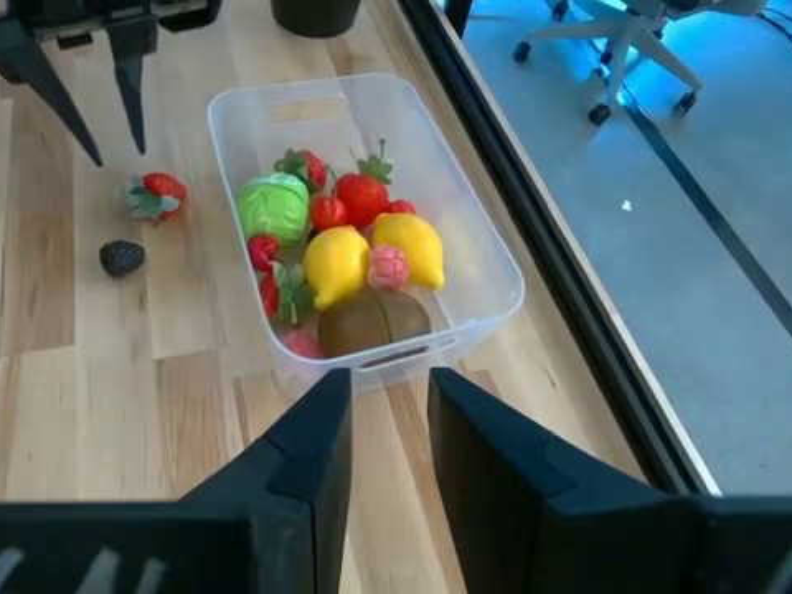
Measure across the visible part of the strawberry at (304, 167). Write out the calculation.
Physical size ~ 3.4 cm
Opposite edges: (284, 155), (326, 181)
Size in the image = sqrt((326 - 284)**2 + (181 - 155)**2) = 49 px
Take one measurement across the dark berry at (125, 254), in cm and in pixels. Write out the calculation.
Physical size ~ 2.6 cm
Opposite edges: (102, 266), (140, 247)
Size in the image = sqrt((140 - 102)**2 + (266 - 247)**2) = 42 px
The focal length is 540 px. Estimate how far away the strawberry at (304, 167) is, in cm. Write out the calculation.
Distance from the camera = focal length * physical size / size in the image = 540 * 3.4 / 49 = 37.5 cm
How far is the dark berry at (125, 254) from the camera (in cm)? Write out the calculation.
Distance from the camera = focal length * physical size / size in the image = 540 * 2.6 / 42 = 33.4 cm
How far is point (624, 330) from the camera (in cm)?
35.6
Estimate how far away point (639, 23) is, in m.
1.808
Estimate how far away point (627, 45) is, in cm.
186.9
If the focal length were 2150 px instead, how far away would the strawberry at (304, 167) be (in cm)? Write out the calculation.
Distance from the camera = focal length * physical size / size in the image = 2150 * 3.4 / 49 = 149.2 cm
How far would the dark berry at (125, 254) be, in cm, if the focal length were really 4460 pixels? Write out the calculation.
Distance from the camera = focal length * physical size / size in the image = 4460 * 2.6 / 42 = 276.1 cm
